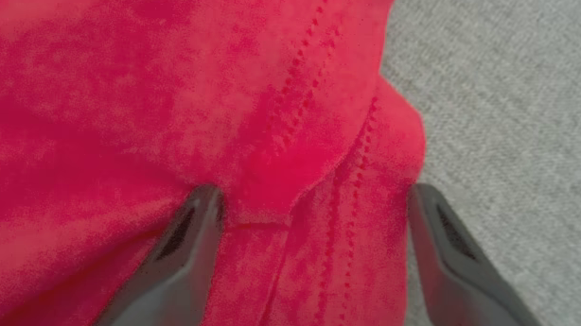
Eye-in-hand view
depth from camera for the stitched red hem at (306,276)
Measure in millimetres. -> Estimated at 96 mm.
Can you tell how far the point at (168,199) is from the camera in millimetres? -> Depth: 98 mm.
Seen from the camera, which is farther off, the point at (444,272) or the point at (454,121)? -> The point at (454,121), it's more distant.
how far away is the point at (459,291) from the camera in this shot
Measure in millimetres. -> Estimated at 76 mm.
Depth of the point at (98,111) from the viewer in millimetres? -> It's roughly 96 mm from the lens.
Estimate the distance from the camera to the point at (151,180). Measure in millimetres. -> Looks like 99 mm.
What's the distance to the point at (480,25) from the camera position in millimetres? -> Around 118 mm.
